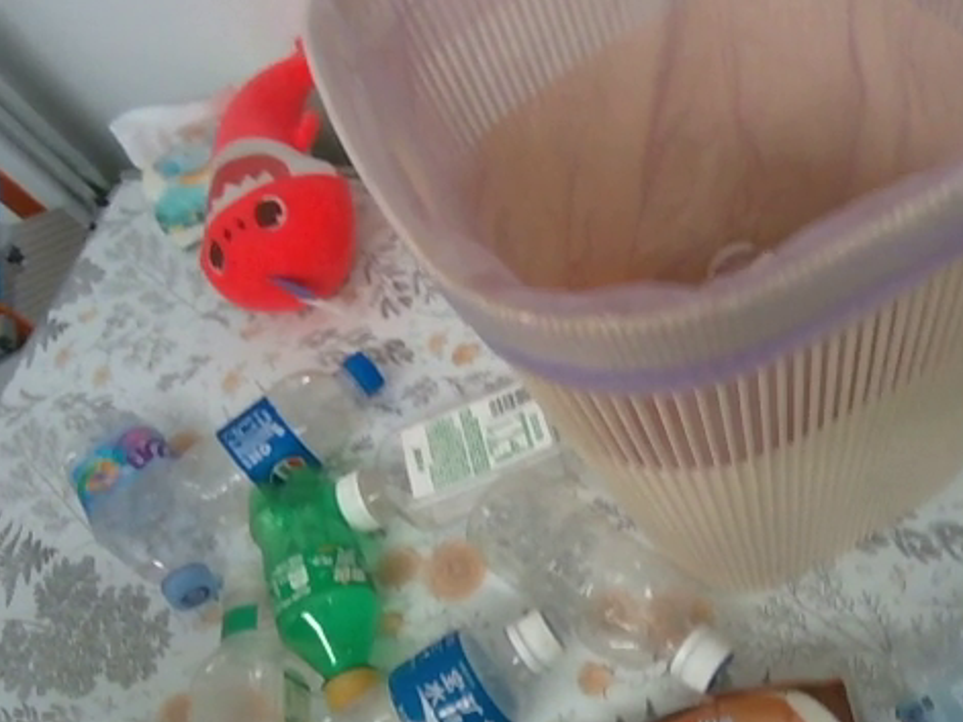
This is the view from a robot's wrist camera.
Set the gripper width for the green bottle near (x=315, y=559): how wide is it (cm)?
6.1
Quick one: depth of the yellow cap near (x=348, y=686) (cm)?
45.3
